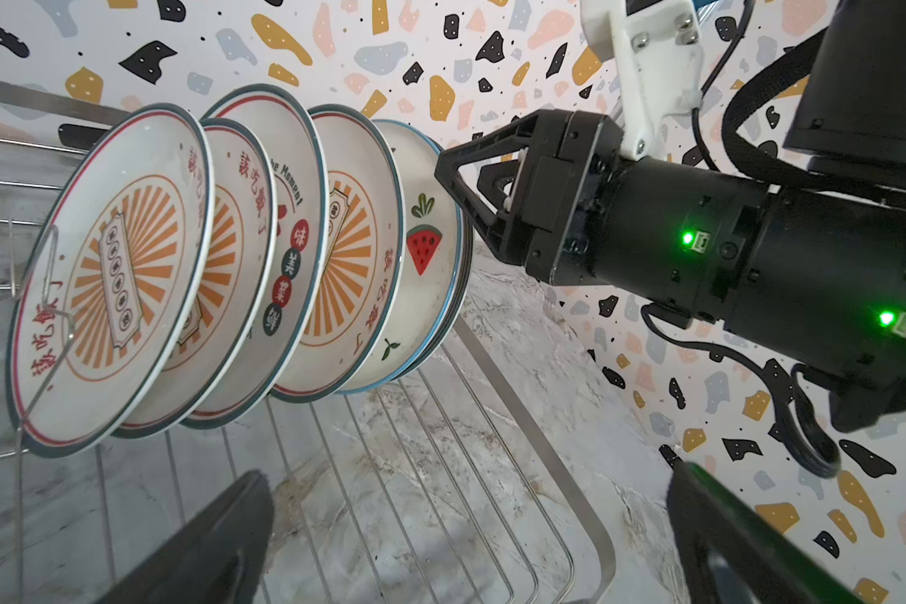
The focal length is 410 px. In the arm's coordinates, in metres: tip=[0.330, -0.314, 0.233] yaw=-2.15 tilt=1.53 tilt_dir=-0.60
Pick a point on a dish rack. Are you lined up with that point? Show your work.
Dish rack: pixel (413, 516)
Spot straight below the gripper: below the image
Offset right in the image ≈ 0.084 m
Offset up in the image ≈ 0.131 m
Image right, in the arm's axes = (cos(yaw), sin(yaw)) = (cos(-2.15), sin(-2.15)) = (-0.547, -0.837)
Image up, in the arm's axes = (-sin(yaw), cos(yaw)) = (0.837, -0.547)
Move = offset right · image right + offset up · image up = 0.084 · (-0.547, -0.837) + 0.131 · (0.837, -0.547) = (0.064, -0.142) m
New position = tip + move = (0.330, -0.314) + (0.064, -0.142) = (0.394, -0.456) m
Distance to move = √(0.064² + (-0.142)²) = 0.156 m
Lined up (within 0.02 m)? 0.156 ≥ 0.02, so no
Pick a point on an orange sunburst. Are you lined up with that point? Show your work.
Orange sunburst: pixel (132, 249)
Spot straight below the gripper: below the image
Offset right in the image ≈ -0.152 m
Offset up in the image ≈ 0.149 m
Image right, in the arm's axes = (cos(yaw), sin(yaw)) = (cos(-2.15), sin(-2.15)) = (-0.547, -0.837)
Image up, in the arm's axes = (-sin(yaw), cos(yaw)) = (0.837, -0.547)
Move = offset right · image right + offset up · image up = -0.152 · (-0.547, -0.837) + 0.149 · (0.837, -0.547) = (0.208, 0.046) m
New position = tip + move = (0.330, -0.314) + (0.208, 0.046) = (0.538, -0.268) m
Distance to move = √(0.208² + 0.046²) = 0.213 m
Lined up (within 0.02 m)? 0.213 ≥ 0.02, so no
